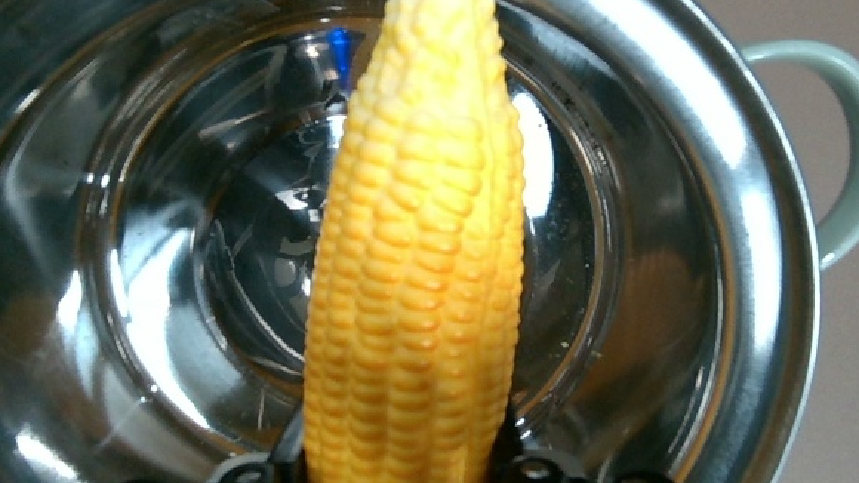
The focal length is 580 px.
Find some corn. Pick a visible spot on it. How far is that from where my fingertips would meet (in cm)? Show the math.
Where the fingertips would meet: pixel (407, 418), depth ≈ 16.4 cm
Corn: pixel (421, 222), depth ≈ 11.0 cm
Ahead = object depth - fingertip depth = 11.0 - 16.4 = -5.4 cm
Right of the fingertips ≈ 0.6 cm
Down from the fingertips ≈ -5.7 cm
Distance = √(ahead² + right² + down²) = √((-5.4)² + 0.6² + (-5.7)²) = 7.9 cm
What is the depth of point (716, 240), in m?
0.155
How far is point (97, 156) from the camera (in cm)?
17.1
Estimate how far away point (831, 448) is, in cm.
34.1
